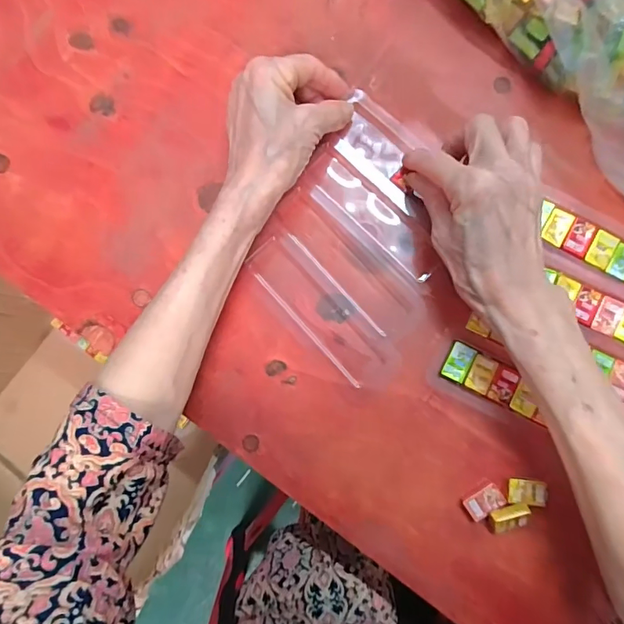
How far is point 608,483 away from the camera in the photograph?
23.9 cm

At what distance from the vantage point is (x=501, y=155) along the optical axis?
268 mm

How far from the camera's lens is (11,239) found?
0.34m

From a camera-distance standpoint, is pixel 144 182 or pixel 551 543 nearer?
pixel 551 543

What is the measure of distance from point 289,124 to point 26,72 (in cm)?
24.2

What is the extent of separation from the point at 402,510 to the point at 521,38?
0.35 metres

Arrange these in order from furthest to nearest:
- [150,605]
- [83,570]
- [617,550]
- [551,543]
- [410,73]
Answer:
[150,605], [410,73], [551,543], [617,550], [83,570]

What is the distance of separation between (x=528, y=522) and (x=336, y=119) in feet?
1.01

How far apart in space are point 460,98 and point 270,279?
199mm

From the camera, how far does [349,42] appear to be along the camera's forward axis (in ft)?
1.14

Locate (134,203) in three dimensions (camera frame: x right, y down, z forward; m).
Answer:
(-0.137, -0.084, 0.343)

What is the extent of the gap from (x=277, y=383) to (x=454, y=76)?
0.876 ft

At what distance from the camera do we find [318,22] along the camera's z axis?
351 mm

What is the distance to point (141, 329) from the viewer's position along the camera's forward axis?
261mm

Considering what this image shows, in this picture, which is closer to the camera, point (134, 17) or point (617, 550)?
point (617, 550)

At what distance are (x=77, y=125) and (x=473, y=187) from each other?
30.5 cm

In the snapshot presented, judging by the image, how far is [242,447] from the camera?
31.9 cm

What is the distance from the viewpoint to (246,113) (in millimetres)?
285

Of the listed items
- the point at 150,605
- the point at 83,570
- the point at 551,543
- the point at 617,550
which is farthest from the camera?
the point at 150,605

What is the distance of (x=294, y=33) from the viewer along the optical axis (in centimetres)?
35.1

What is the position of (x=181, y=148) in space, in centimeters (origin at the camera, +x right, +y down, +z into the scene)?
(-10.1, -12.6, 34.2)

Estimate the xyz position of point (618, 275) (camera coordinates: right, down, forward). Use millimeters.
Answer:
(216, -26, 312)

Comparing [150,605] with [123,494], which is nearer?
[123,494]
